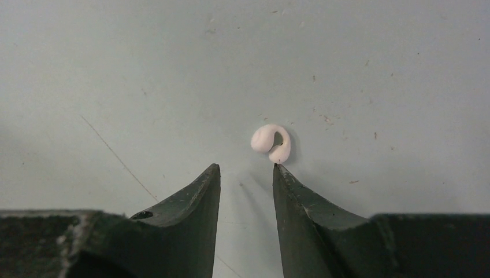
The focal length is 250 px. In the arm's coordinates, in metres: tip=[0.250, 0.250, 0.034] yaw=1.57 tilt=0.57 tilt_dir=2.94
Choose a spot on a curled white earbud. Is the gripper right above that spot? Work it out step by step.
Curled white earbud: at (262, 138)
Going straight down, the gripper lands at: (242, 154)
Gap right in the picture ≈ 0.014 m
Gap up in the picture ≈ 0.011 m
Picture right, in the arm's axes = (cos(yaw), sin(yaw)) = (cos(1.57), sin(1.57)) = (0.001, 1.000)
Picture up, in the arm's axes = (-sin(yaw), cos(yaw)) = (-1.000, 0.001)
Move = gap right × picture right + gap up × picture up = 0.014 × (0.001, 1.000) + 0.011 × (-1.000, 0.001) = (-0.011, 0.014) m
New position = tip + move = (0.250, 0.250) + (-0.011, 0.014) = (0.239, 0.264) m
Distance to move = √((-0.011)² + 0.014²) = 0.018 m
Lined up (within 0.02 m)? 0.018 < 0.02, so yes
